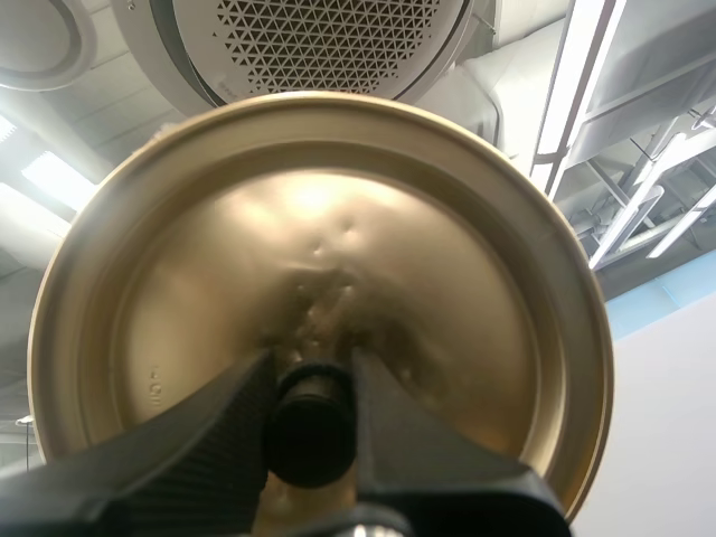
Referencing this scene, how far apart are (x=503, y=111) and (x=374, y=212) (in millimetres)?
2332

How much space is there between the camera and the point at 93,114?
248.1 cm

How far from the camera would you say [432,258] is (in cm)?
13.9

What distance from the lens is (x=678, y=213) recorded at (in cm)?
505.4

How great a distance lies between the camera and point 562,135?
6.891 ft

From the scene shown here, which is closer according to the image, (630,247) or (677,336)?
(677,336)

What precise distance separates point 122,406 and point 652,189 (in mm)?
5006

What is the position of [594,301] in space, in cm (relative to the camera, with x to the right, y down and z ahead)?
(7.1, 1.1, 13.4)

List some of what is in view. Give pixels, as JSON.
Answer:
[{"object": "gold lid", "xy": [337, 224]}]

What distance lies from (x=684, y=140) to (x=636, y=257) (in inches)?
103.78

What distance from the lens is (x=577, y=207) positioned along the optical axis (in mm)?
4883

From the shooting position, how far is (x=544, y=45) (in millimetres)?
2211

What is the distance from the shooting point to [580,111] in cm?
196.4

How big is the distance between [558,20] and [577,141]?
0.641 meters

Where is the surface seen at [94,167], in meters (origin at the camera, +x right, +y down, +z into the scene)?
(-1.664, -0.615, 2.643)

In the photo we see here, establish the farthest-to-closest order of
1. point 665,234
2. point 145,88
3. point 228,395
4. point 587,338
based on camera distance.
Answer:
point 665,234 > point 145,88 > point 587,338 > point 228,395

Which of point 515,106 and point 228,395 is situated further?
point 515,106

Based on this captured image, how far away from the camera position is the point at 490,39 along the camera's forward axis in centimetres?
218.0
